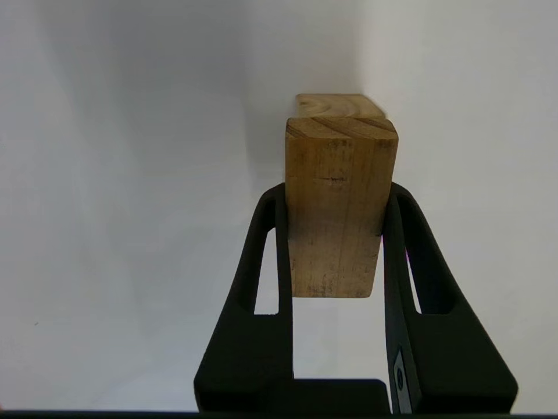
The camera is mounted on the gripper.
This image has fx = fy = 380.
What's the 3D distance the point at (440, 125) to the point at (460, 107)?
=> 1.4cm
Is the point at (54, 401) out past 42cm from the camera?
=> No
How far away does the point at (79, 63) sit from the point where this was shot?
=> 18.0cm
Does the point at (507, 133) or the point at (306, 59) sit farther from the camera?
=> The point at (507, 133)
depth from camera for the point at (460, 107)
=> 21.1cm
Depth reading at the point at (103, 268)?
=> 23.5cm
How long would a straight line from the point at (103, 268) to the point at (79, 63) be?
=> 12.0cm
